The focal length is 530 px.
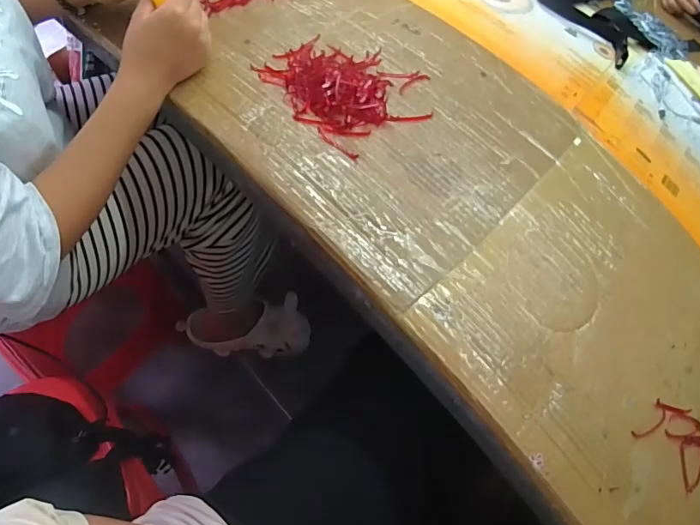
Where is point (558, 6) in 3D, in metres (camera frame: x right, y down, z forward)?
(0.310, -0.339, 0.627)

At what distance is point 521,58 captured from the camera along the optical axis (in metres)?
0.560

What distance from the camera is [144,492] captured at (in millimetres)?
651

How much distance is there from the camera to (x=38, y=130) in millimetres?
416

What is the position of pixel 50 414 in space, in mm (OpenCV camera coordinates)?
(-388, 206, 597)

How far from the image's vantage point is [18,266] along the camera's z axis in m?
0.386

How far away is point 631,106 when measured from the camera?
1.841 feet

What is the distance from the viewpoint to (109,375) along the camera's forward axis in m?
0.939

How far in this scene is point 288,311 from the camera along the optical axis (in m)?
1.002

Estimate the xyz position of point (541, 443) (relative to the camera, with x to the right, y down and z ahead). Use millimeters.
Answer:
(150, 127, 359)

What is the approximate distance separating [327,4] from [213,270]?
0.438m

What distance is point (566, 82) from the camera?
55.2 cm

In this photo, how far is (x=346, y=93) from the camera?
1.543ft

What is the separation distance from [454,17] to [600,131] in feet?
0.697

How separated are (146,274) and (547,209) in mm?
970

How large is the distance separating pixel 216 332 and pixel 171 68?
1.906 ft

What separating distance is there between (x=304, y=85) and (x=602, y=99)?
0.354 metres
